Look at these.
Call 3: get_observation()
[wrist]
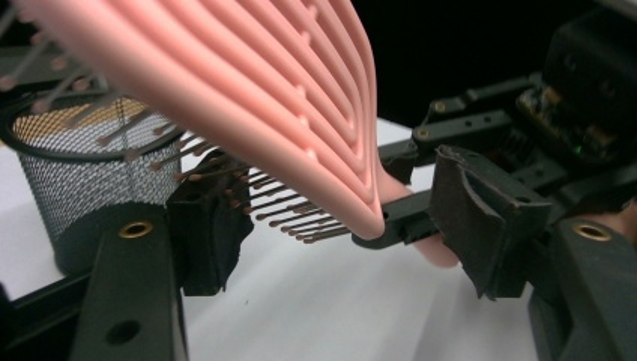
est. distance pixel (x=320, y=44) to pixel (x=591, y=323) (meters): 0.08
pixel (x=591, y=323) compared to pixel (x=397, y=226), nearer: pixel (x=591, y=323)
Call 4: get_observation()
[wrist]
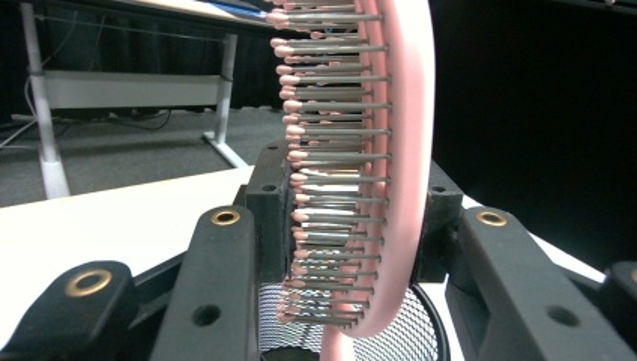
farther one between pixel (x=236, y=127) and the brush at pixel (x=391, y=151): pixel (x=236, y=127)
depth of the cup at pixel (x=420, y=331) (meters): 0.15
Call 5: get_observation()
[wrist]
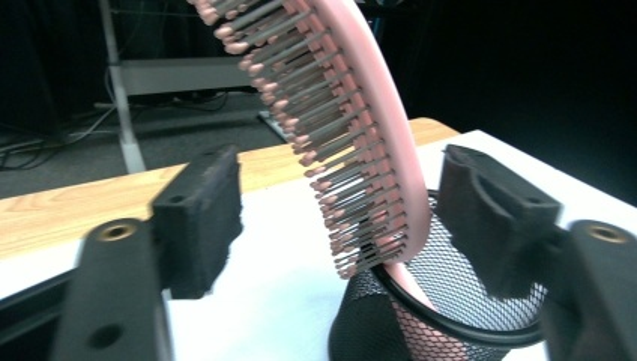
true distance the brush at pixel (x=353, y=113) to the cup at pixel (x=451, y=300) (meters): 0.16
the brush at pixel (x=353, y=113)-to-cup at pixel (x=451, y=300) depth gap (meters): 0.11
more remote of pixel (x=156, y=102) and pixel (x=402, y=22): pixel (x=156, y=102)
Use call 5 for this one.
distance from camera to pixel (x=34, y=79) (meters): 1.20
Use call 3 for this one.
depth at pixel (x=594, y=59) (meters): 0.13
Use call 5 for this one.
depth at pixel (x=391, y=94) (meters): 0.08
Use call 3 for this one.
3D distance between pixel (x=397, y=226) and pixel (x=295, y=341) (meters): 0.11
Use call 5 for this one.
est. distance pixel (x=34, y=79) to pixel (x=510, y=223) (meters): 1.63
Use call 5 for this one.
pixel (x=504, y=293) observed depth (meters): 0.08
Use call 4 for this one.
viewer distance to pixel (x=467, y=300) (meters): 0.08
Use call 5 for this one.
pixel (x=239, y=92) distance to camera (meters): 2.21
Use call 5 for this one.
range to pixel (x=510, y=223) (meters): 0.07
